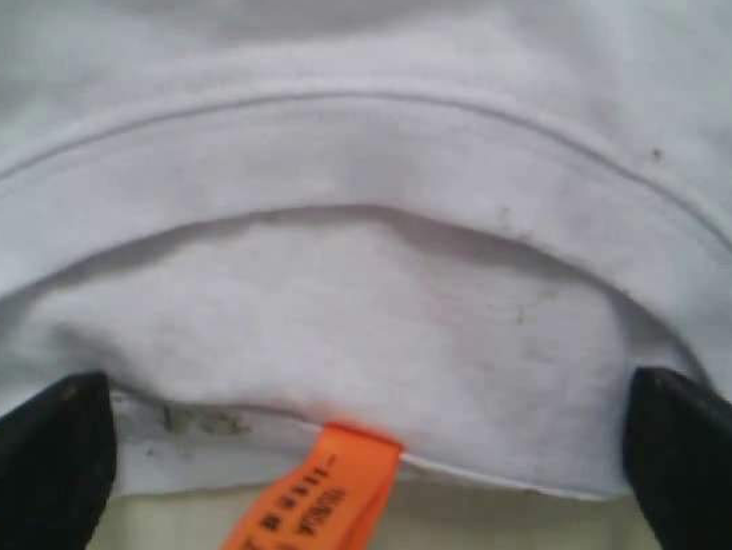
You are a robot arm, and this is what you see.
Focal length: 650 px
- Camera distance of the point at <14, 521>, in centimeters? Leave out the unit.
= 9.0
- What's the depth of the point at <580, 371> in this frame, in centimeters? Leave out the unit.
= 11.5
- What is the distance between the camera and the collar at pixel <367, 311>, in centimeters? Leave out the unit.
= 11.4
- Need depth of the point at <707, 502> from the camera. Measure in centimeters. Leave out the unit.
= 9.7
